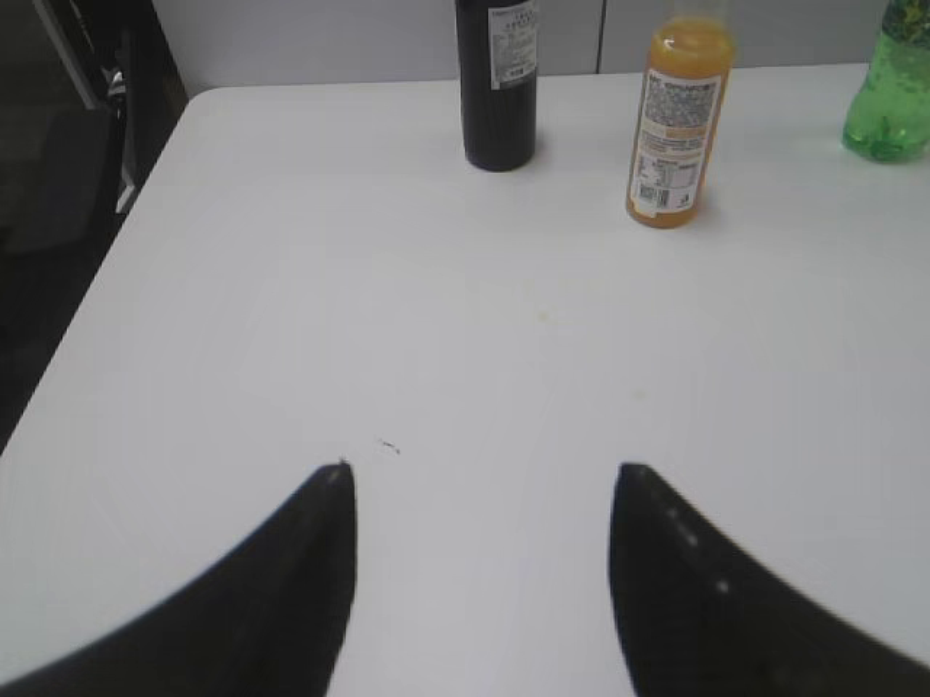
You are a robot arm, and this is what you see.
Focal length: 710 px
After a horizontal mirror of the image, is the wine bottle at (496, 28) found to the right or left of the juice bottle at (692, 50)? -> right
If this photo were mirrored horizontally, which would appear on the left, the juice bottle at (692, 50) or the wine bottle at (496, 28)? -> the juice bottle
